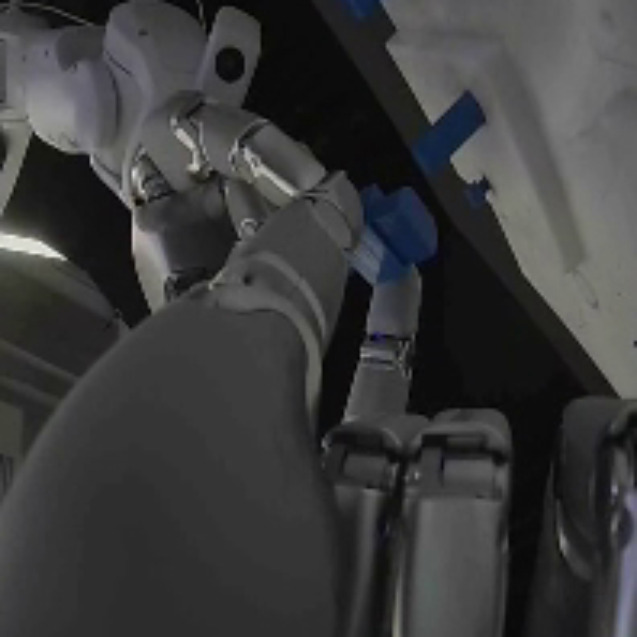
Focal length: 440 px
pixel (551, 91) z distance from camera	6 in.
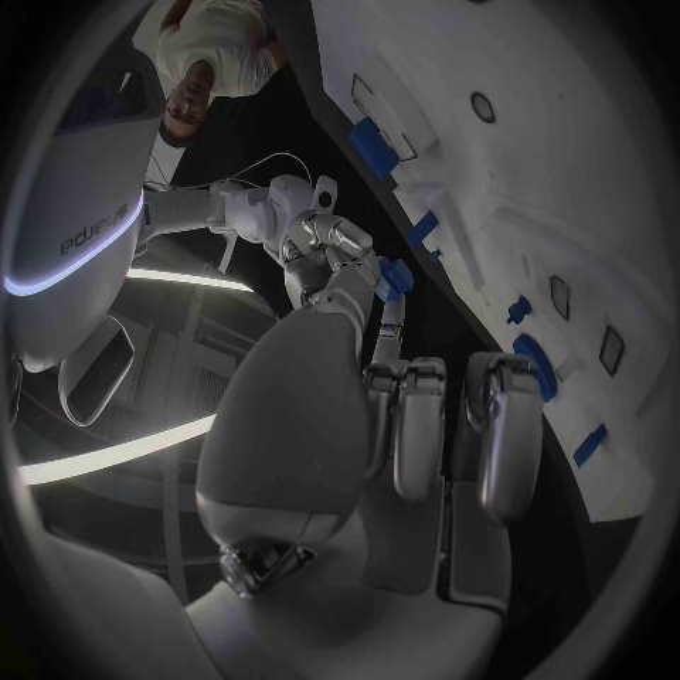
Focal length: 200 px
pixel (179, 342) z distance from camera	66 in.
